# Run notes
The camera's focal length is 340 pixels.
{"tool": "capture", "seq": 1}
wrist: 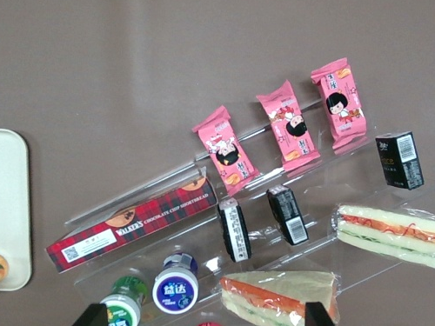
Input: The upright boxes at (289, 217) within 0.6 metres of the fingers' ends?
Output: yes
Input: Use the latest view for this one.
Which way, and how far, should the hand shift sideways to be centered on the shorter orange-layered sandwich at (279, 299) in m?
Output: right: 0.063
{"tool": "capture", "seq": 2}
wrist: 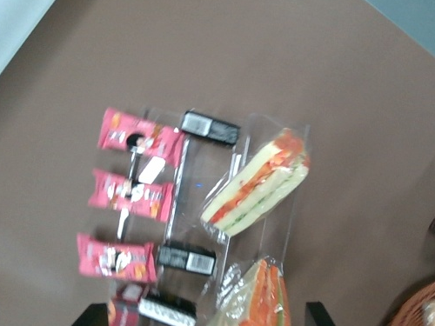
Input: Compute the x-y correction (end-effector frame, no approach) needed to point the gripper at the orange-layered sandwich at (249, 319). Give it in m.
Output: right: 0.028 / down: 0.092
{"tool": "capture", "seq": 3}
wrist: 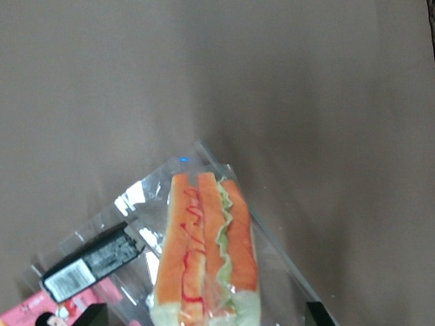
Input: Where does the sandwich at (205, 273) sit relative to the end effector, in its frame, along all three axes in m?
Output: left: 0.002 / up: 0.015 / forward: 0.002
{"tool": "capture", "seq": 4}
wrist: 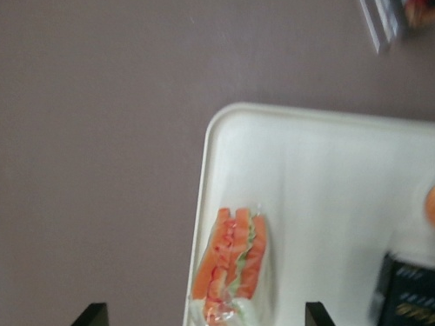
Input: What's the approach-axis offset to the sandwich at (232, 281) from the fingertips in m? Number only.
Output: 0.133
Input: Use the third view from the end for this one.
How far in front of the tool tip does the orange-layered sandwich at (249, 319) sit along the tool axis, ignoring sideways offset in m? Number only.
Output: 0.159
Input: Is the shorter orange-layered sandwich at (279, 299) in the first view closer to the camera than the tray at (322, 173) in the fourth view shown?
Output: no
